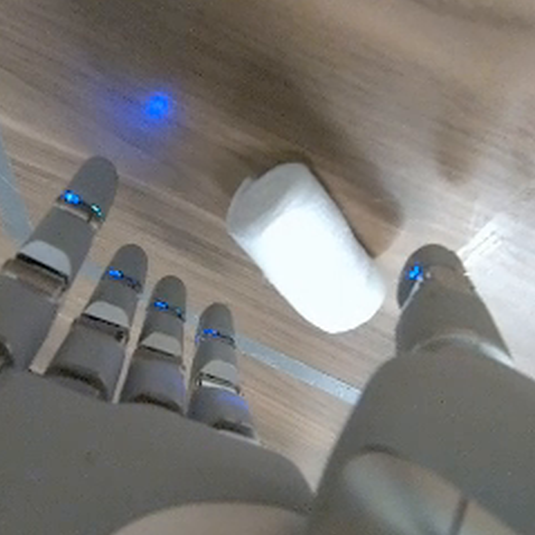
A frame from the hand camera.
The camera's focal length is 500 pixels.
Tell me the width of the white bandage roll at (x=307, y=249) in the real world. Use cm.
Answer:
Close to 3.1 centimeters.
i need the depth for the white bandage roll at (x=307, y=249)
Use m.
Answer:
Close to 0.162 meters.
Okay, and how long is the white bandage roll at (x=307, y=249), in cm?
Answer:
About 6.1 centimeters, I think.
